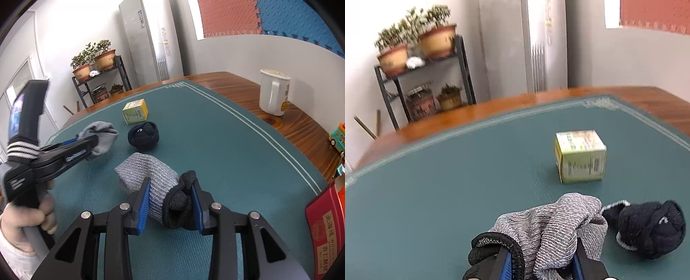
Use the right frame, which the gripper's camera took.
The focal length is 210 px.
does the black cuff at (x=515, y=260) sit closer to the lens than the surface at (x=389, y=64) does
Yes.

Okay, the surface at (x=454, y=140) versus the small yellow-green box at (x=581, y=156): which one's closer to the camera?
The small yellow-green box at (x=581, y=156).

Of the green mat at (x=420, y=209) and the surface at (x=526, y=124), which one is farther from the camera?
The surface at (x=526, y=124).

